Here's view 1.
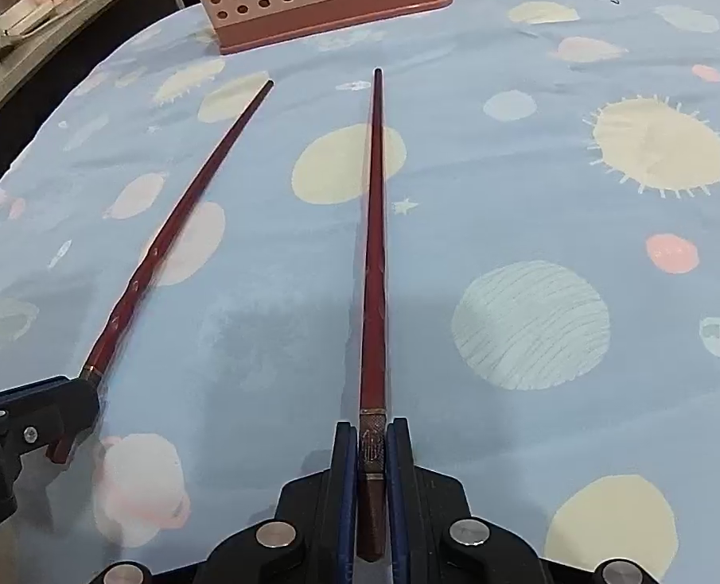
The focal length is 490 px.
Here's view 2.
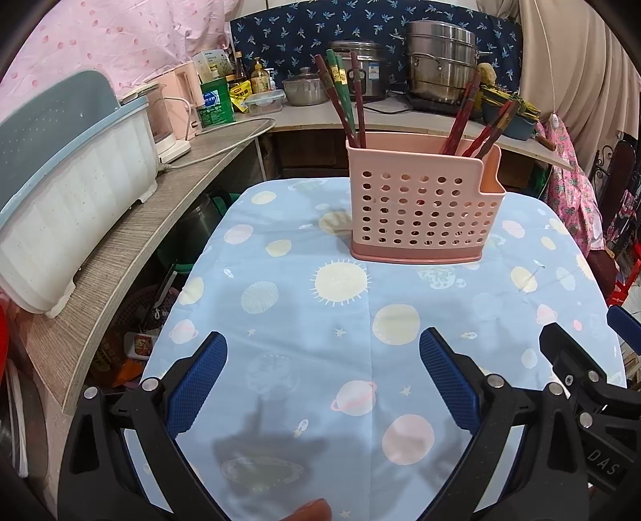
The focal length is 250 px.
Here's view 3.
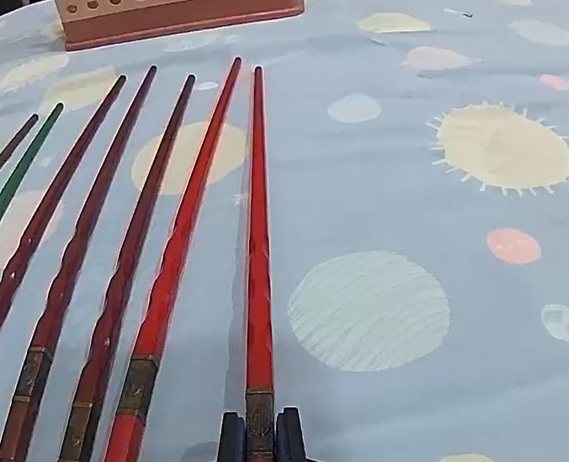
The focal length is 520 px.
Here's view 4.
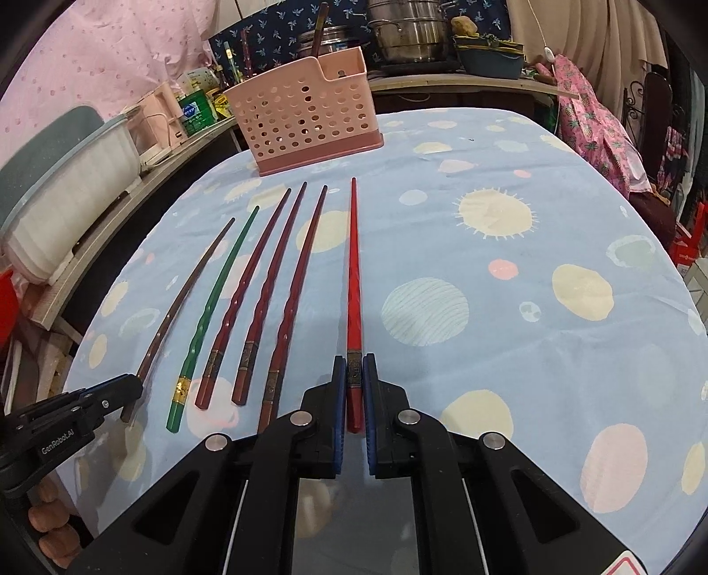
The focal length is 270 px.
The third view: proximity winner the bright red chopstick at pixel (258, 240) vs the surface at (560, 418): The surface at (560, 418).
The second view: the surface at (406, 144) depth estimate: 250 mm.
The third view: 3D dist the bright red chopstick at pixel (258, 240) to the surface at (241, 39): 194 mm.
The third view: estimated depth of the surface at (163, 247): 185 mm.
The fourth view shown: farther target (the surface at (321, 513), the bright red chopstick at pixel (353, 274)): The bright red chopstick at pixel (353, 274).
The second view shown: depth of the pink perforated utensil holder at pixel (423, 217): 248 mm.
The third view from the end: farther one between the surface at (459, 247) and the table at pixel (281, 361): The surface at (459, 247).
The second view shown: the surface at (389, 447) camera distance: 160 mm.
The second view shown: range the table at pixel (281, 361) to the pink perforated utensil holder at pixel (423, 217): 210 mm.
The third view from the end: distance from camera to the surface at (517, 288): 245 mm.
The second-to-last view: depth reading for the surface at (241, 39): 322 mm.
